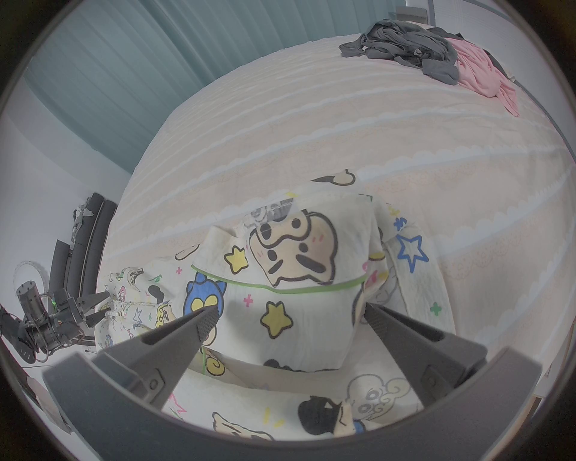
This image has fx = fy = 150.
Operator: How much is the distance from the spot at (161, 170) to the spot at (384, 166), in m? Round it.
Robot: Somewhere around 0.46 meters.
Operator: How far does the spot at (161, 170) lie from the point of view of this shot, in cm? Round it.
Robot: Depth: 31 centimeters.
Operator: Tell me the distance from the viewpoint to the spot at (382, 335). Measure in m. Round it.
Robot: It's roughly 0.07 meters from the lens.
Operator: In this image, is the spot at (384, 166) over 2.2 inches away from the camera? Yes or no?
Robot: Yes
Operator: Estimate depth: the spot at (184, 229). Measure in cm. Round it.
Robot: 18 centimeters or so.
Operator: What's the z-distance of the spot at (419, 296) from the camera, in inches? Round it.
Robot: I'd say 3 inches.
